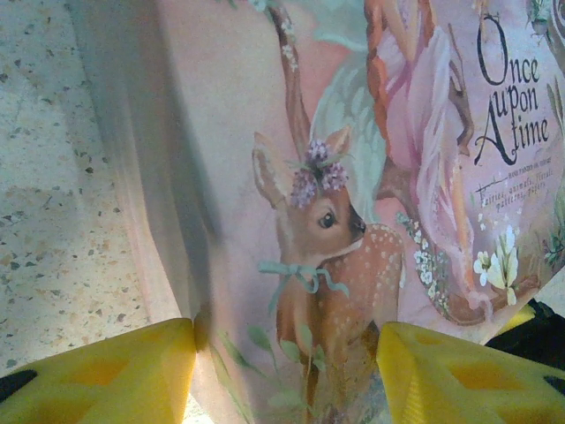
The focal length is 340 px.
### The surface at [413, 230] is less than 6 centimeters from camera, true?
No

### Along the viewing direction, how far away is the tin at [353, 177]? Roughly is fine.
8 centimeters

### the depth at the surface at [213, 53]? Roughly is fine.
6 centimeters

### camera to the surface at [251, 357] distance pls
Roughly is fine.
8 centimeters

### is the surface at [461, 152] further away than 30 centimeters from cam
No

